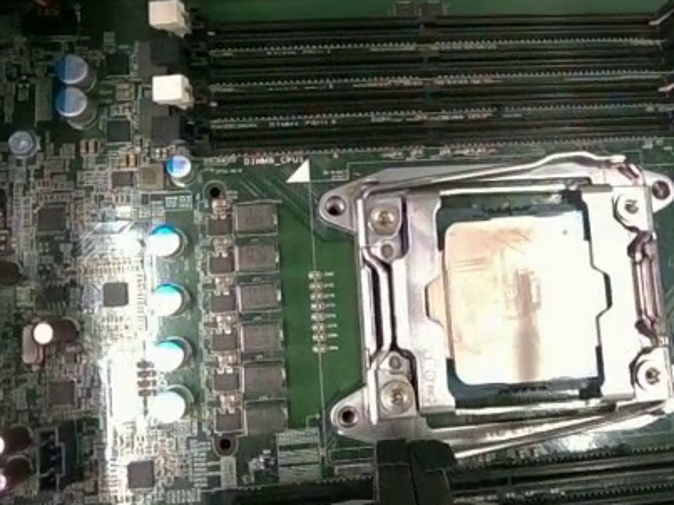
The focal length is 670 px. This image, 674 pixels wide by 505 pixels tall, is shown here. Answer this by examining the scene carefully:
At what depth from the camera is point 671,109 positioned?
185 millimetres

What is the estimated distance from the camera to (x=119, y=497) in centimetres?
17.4

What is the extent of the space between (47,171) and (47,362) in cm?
5.0

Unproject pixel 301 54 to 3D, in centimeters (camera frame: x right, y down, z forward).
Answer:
(-1.0, -5.5, 18.3)

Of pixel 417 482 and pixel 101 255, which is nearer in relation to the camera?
pixel 417 482

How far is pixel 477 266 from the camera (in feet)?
0.58

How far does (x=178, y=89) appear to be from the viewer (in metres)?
0.16

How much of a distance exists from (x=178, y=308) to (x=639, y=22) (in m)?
0.15

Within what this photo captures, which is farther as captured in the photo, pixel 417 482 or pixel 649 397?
pixel 649 397

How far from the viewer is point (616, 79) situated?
0.19 meters

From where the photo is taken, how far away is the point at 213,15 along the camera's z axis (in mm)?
184

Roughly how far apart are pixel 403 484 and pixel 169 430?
7.0cm

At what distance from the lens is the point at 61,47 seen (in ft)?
0.60

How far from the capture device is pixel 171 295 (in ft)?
0.56

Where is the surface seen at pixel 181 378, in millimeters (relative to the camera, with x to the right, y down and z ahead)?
(-40, 33, 176)

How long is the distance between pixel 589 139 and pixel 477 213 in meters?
0.04

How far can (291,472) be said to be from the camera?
0.579ft

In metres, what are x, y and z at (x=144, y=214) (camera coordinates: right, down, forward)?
(-0.051, -0.010, 0.180)

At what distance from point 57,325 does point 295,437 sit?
66 mm

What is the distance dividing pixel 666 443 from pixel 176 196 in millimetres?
151

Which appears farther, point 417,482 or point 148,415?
point 148,415
